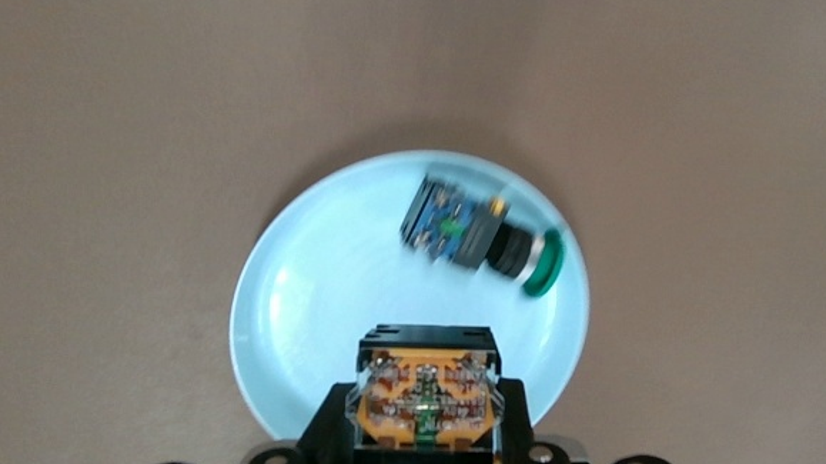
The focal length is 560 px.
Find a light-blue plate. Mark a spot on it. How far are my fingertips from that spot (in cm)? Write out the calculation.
Where the fingertips would meet: at (426, 410), depth ≈ 16.4 cm
Light-blue plate: at (328, 274), depth ≈ 28.5 cm
Ahead = object depth - fingertip depth = 28.5 - 16.4 = 12.1 cm
Right of the fingertips ≈ -5.8 cm
Down from the fingertips ≈ -2.5 cm
Straight-line distance = √(ahead² + right² + down²) = √(12.1² + (-5.8)² + (-2.5)²) = 13.6 cm
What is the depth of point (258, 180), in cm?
27.0
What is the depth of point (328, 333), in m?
0.293
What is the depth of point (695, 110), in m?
0.309
